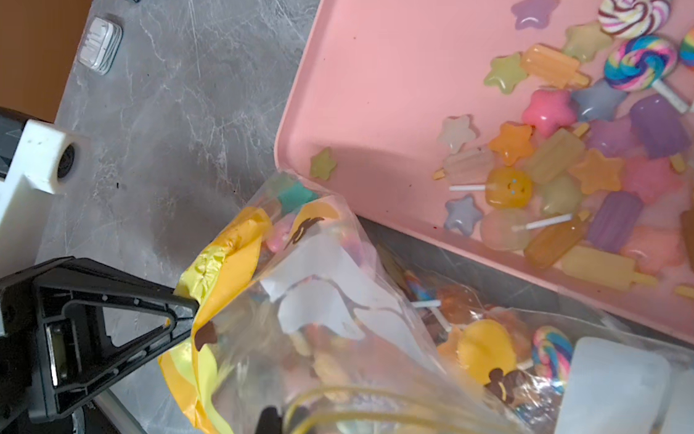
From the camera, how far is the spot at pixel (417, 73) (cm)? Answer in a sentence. The distance from the camera to the spot at pixel (417, 73) is 27.6 cm.
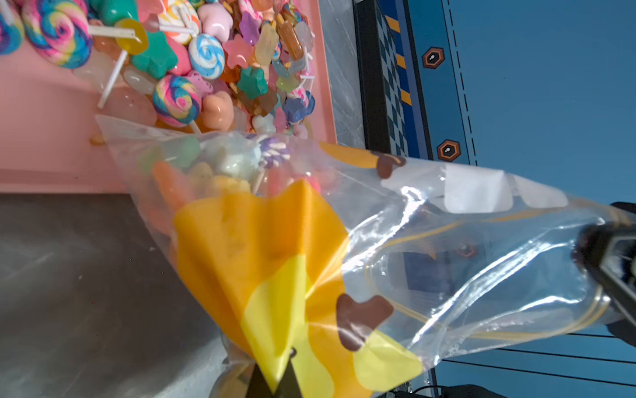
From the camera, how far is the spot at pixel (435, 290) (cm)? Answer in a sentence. The distance from the camera to the spot at pixel (435, 290) is 12.0 cm.
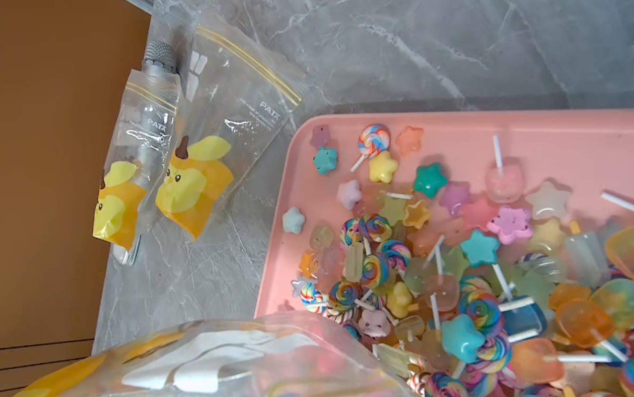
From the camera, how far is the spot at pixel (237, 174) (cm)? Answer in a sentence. The distance from the camera to the spot at pixel (237, 174) is 39.6 cm.
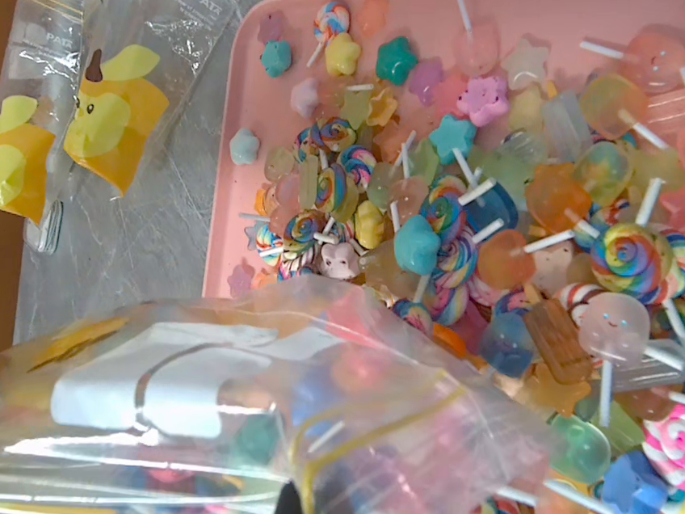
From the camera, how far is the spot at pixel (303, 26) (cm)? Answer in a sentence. The distance from the camera to the spot at pixel (303, 26) is 34.2 cm.
